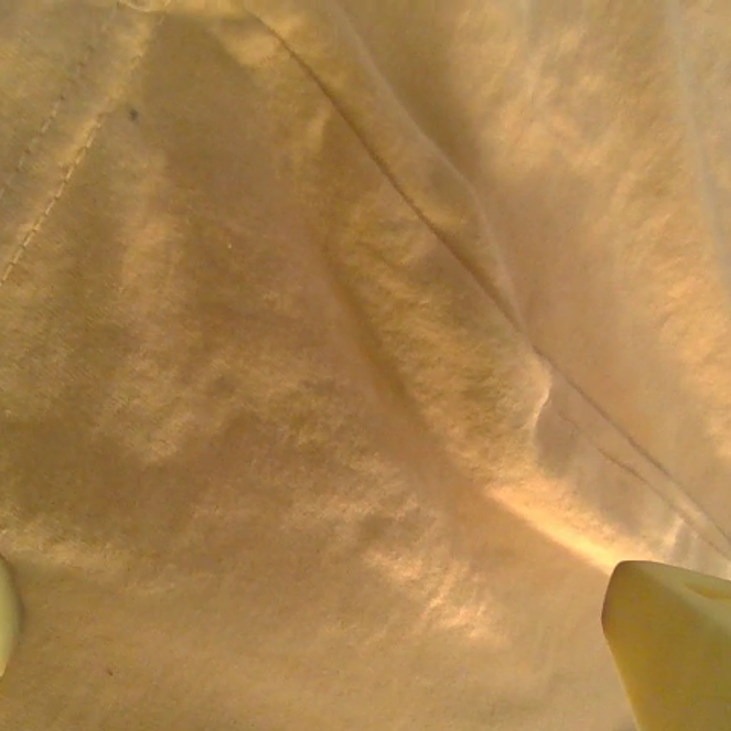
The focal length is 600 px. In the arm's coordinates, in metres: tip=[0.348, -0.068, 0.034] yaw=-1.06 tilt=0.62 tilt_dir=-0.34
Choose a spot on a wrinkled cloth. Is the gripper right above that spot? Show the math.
Wrinkled cloth: pixel (326, 351)
Going straight down, the gripper lands at: (251, 546)
Gap right in the picture ≈ 0.016 m
Gap up in the picture ≈ 0.036 m
Picture right, in the arm's axes = (cos(yaw), sin(yaw)) = (cos(-1.06), sin(-1.06)) = (0.489, -0.872)
Picture up, in the arm's axes = (-sin(yaw), cos(yaw)) = (0.872, 0.489)
Move = gap right × picture right + gap up × picture up = 0.016 × (0.489, -0.872) + 0.036 × (0.872, 0.489) = (0.039, 0.004) m
New position = tip + move = (0.348, -0.068) + (0.039, 0.004) = (0.387, -0.064) m
Length of the move = √(0.039² + 0.004²) = 0.039 m
Lined up (within 0.02 m)? 0.039 ≥ 0.02, so no
